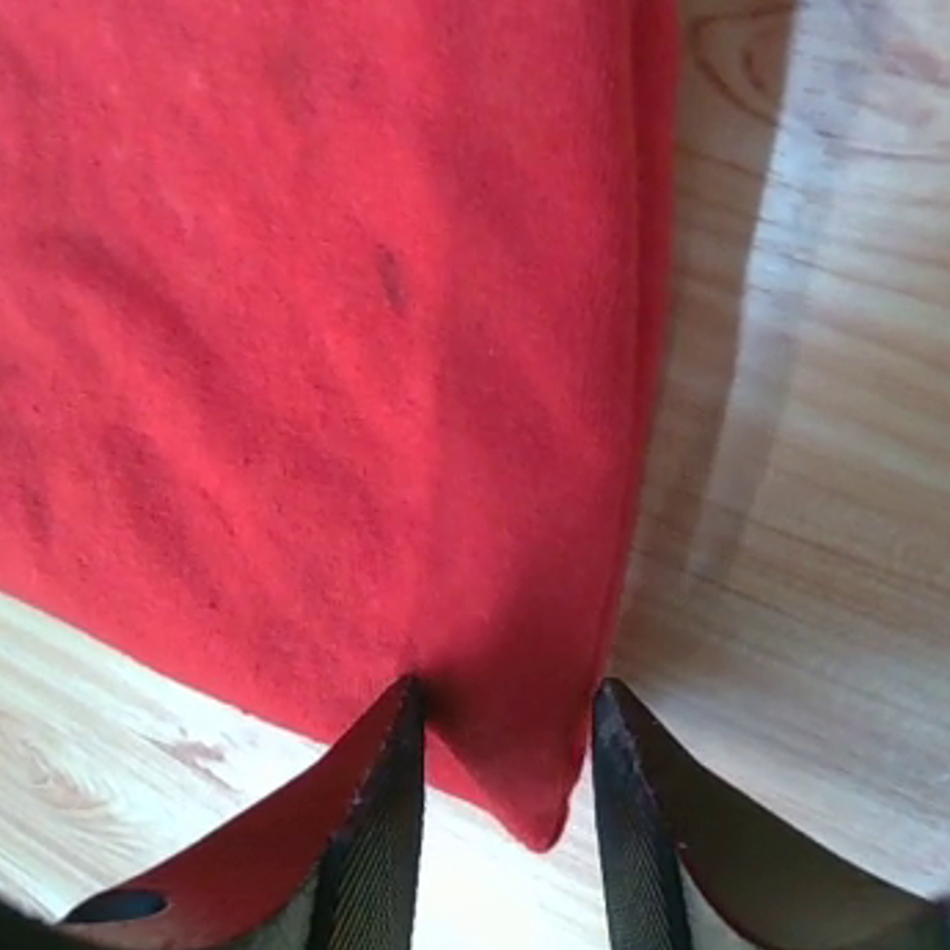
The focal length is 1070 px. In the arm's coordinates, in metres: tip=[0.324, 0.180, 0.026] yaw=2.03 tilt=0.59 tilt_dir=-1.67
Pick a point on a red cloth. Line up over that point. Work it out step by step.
Red cloth: at (188, 265)
Going straight down, the gripper lands at: (509, 708)
Gap right in the image ≈ -0.045 m
Gap up in the image ≈ 0.056 m
Image right, in the arm's axes = (cos(yaw), sin(yaw)) = (cos(2.03), sin(2.03)) = (-0.443, 0.896)
Image up, in the arm's axes = (-sin(yaw), cos(yaw)) = (-0.896, -0.443)
Move = gap right × image right + gap up × image up = -0.045 × (-0.443, 0.896) + 0.056 × (-0.896, -0.443) = (-0.030, -0.065) m
Target = tip + move = (0.324, 0.180) + (-0.030, -0.065) = (0.294, 0.115) m
Length of the move = √((-0.030)² + (-0.065)²) = 0.072 m
Lined up to begin with (within 0.02 m)? 0.072 ≥ 0.02, so no
